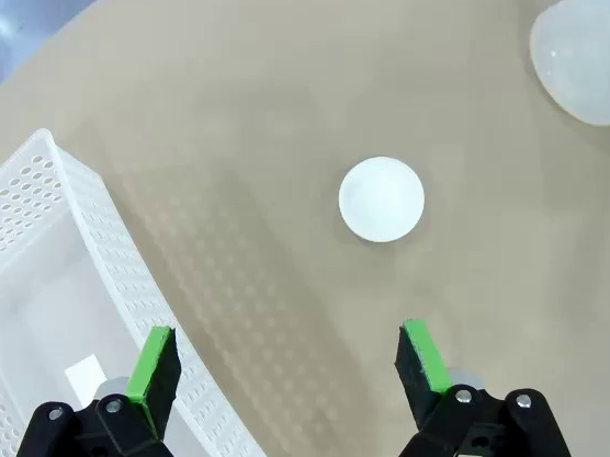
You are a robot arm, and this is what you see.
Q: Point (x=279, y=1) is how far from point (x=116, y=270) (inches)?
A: It's about 9.0 inches.
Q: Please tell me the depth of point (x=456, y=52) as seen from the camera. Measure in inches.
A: It's 10.3 inches away.
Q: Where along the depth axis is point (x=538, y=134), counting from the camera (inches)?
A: Close to 9.8 inches.
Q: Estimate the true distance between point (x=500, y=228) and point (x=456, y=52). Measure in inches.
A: roughly 5.2 inches
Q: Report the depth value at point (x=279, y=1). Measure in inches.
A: It's about 10.8 inches away.
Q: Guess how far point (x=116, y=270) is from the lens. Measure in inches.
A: 8.0 inches from the camera.
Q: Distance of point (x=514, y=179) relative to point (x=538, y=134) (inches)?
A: ~1.7 inches
